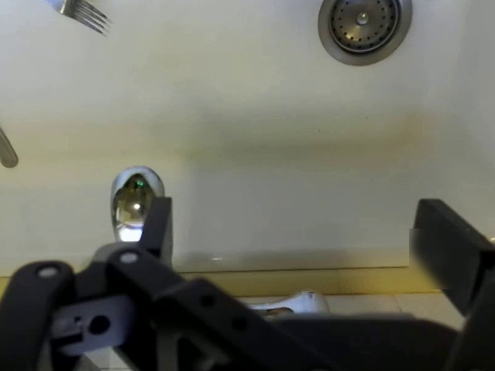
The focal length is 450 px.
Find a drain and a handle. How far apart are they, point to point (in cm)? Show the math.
Drain: pixel (365, 16), depth ~ 55.4 cm
Handle: pixel (7, 156), depth ~ 62.5 cm
Offset in the image plane ~ 50.0 cm
Depth offset = 62.5 - 55.4 = 7.1 cm
Straight-line distance = sqrt(offset in the image plane**2 + depth offset**2) = sqrt(50.0**2 + 7.1**2) = 50.5 cm
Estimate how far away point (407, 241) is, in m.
0.509
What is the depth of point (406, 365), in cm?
8.3
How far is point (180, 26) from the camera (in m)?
0.553
